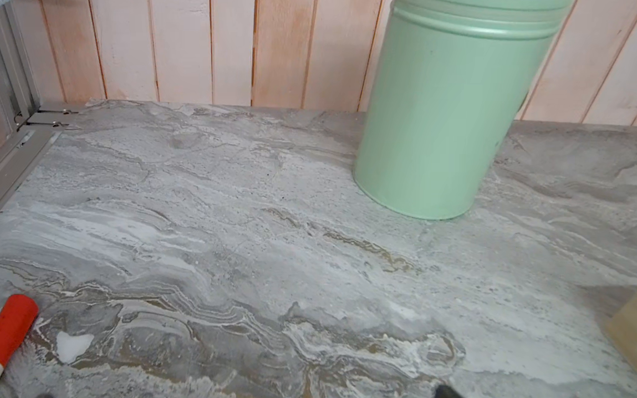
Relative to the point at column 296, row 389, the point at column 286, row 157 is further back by 163 mm.
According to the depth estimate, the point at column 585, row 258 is 320 mm from the camera.
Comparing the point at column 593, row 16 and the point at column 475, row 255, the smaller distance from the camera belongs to the point at column 475, row 255.
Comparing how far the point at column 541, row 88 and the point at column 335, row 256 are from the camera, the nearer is the point at column 335, row 256.
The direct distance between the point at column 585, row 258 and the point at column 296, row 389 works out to 242 mm.
